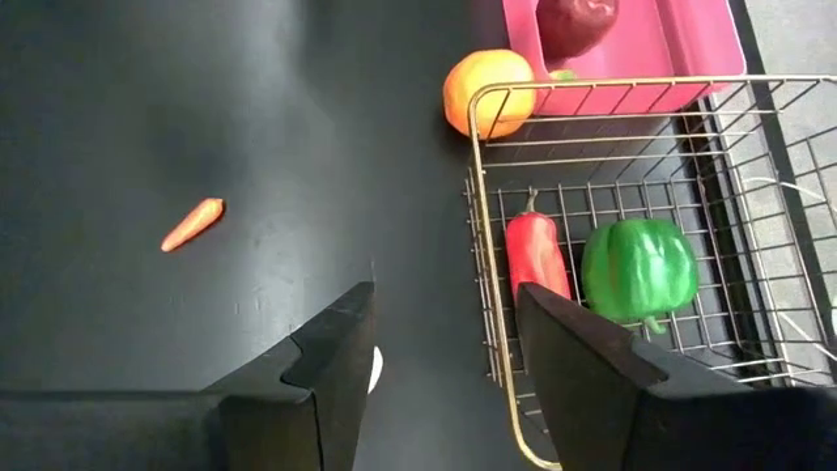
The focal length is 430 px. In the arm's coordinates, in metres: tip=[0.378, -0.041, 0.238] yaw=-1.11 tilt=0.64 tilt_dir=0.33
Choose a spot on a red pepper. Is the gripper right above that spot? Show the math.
Red pepper: pixel (536, 255)
Spot straight below the gripper: (400, 338)
Gap right in the picture ≈ 0.104 m
Gap up in the picture ≈ 0.063 m
Picture right, in the arm's axes = (cos(yaw), sin(yaw)) = (cos(-1.11), sin(-1.11)) = (0.445, -0.896)
Picture up, in the arm's axes = (-sin(yaw), cos(yaw)) = (0.896, 0.445)
Move = gap right × picture right + gap up × picture up = 0.104 × (0.445, -0.896) + 0.063 × (0.896, 0.445) = (0.103, -0.065) m
Goal = tip + move = (0.378, -0.041) + (0.103, -0.065) = (0.481, -0.106) m
Distance to move = √(0.103² + (-0.065)²) = 0.122 m
Lined up (within 0.02 m)? 0.122 ≥ 0.02, so no
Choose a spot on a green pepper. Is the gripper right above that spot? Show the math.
Green pepper: pixel (638, 267)
Spot straight below the gripper: (400, 338)
Gap right in the picture ≈ 0.165 m
Gap up in the picture ≈ 0.047 m
Picture right, in the arm's axes = (cos(yaw), sin(yaw)) = (cos(-1.11), sin(-1.11)) = (0.445, -0.896)
Picture up, in the arm's axes = (-sin(yaw), cos(yaw)) = (0.896, 0.445)
Move = gap right × picture right + gap up × picture up = 0.165 × (0.445, -0.896) + 0.047 × (0.896, 0.445) = (0.116, -0.127) m
Goal = tip + move = (0.378, -0.041) + (0.116, -0.127) = (0.494, -0.168) m
Distance to move = √(0.116² + (-0.127)²) = 0.172 m
Lined up (within 0.02 m)? 0.172 ≥ 0.02, so no
